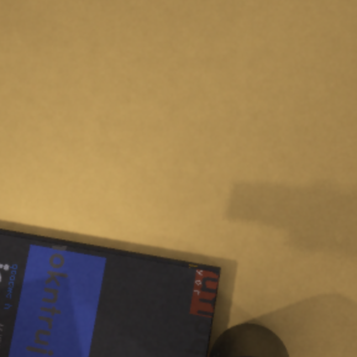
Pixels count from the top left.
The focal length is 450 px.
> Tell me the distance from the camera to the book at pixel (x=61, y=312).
about 15.9 centimeters
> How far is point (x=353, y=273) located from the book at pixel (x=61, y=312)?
about 10.2 centimeters
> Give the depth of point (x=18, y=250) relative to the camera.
about 16.4 centimeters
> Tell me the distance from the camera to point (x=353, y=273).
about 15.3 centimeters
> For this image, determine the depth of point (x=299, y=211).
about 15.8 centimeters
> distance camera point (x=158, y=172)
about 16.8 centimeters
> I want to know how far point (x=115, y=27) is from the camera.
about 17.6 centimeters
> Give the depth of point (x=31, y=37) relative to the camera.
about 18.1 centimeters
